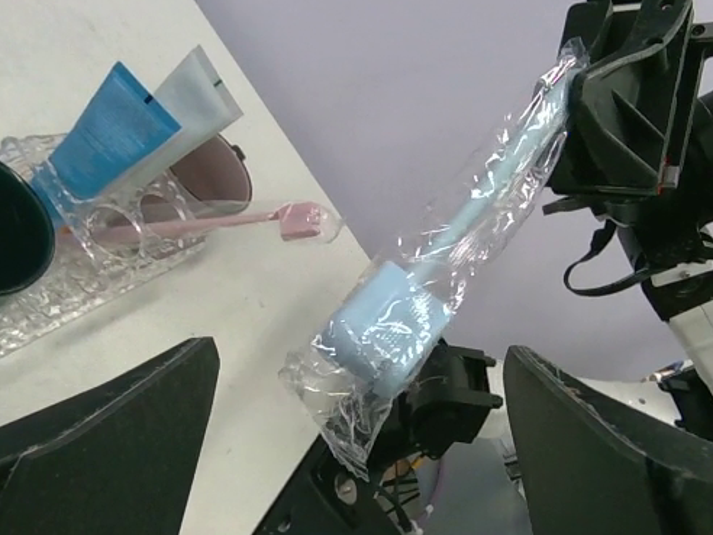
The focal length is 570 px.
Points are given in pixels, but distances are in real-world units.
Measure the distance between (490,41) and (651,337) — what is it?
0.459m

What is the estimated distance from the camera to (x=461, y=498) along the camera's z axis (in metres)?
0.696

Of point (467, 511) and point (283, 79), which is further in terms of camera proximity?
point (283, 79)

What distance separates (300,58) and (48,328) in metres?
0.539

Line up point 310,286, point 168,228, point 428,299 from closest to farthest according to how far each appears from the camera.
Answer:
point 428,299 → point 168,228 → point 310,286

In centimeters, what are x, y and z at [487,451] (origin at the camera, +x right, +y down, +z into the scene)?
(19.3, 27.0, 81.9)

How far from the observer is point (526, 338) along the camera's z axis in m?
0.835

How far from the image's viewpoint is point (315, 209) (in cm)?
38.8

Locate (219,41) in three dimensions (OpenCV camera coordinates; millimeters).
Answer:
(-182, -301, 775)

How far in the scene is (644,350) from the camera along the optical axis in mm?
791

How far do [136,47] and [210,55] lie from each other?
0.445 feet

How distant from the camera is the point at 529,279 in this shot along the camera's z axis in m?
0.803

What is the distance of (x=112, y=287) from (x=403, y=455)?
1.001 feet

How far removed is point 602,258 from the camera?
0.754m

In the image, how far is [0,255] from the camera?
0.324 m

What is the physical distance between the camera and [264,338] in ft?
1.791

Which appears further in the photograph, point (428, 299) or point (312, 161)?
point (312, 161)
